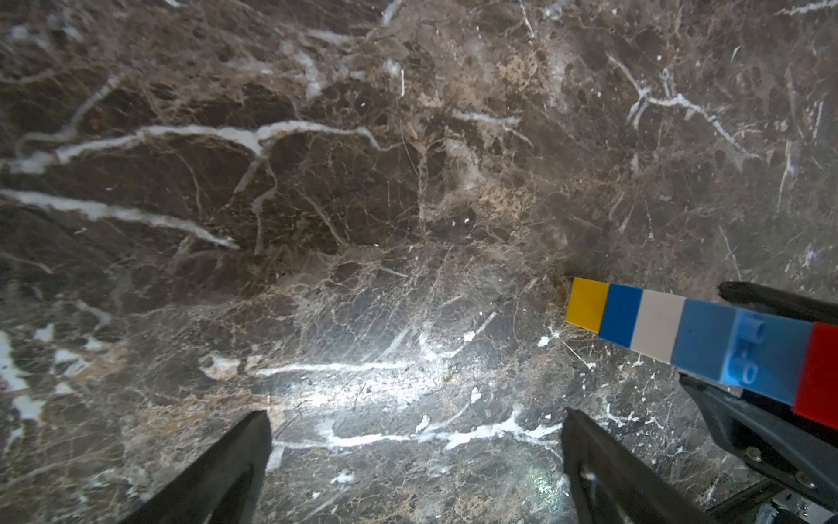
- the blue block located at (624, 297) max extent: 0.032 m
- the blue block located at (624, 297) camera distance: 0.169 m
